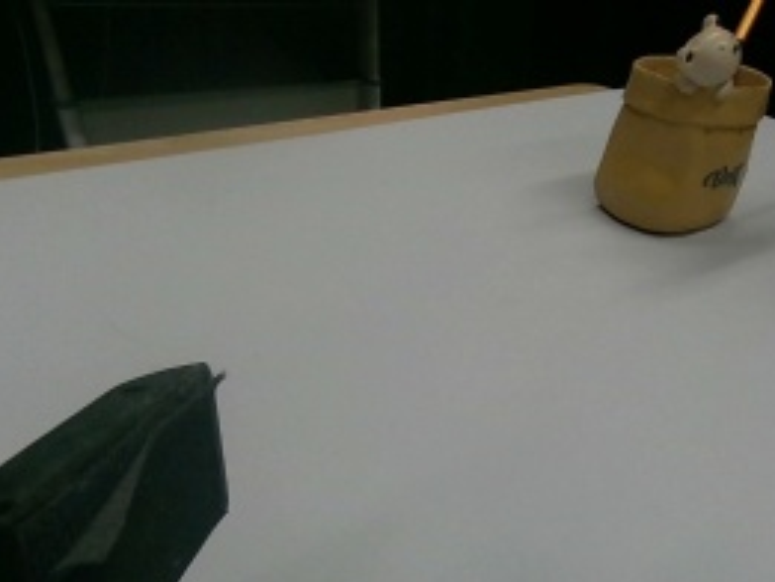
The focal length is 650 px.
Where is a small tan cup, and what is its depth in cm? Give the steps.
Location: (681, 135)
Edge pixels: (652, 230), (699, 89)
Size in the image = sqrt((699 - 652)**2 + (230 - 89)**2) = 149 px
Actual size ~ 7.2 cm
Depth = focal length * actual size / size in the image = 650 * 7.2 / 149 = 31.4 cm
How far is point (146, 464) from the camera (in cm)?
6.8
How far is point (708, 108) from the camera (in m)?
0.314
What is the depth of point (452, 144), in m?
0.458
